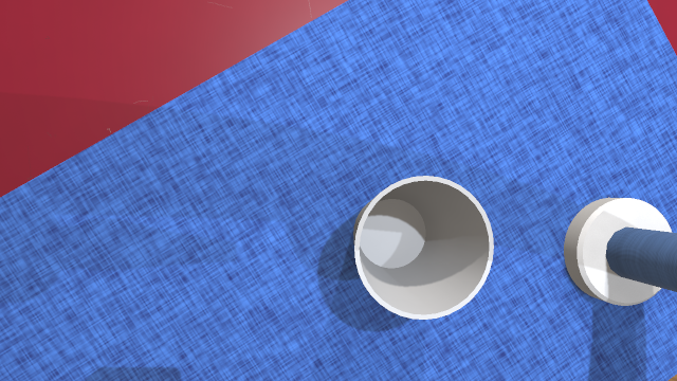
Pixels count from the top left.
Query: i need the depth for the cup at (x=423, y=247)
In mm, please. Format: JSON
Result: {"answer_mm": 355}
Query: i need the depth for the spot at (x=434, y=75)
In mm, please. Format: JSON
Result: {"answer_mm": 361}
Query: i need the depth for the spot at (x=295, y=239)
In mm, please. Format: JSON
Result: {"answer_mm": 348}
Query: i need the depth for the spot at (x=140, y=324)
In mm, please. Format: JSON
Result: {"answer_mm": 334}
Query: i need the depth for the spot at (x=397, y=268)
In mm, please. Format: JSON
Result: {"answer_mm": 353}
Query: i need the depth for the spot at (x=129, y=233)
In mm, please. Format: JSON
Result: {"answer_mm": 332}
